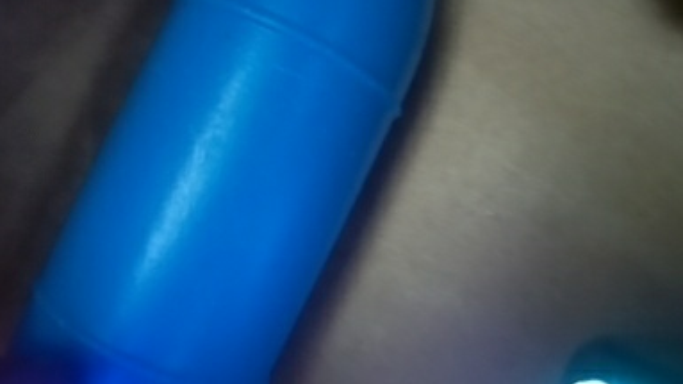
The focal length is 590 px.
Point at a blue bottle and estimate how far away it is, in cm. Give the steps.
Location: (261, 108)
Endpoints: (157, 39), (379, 147)
Size in pixels = sqrt((379 - 157)**2 + (147 - 39)**2) = 247 px
True size ~ 3.2 cm
Depth = focal length * true size / size in pixels = 590 * 3.2 / 247 = 7.6 cm
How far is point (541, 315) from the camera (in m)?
0.080
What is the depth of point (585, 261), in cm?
8.0
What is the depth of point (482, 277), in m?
0.083
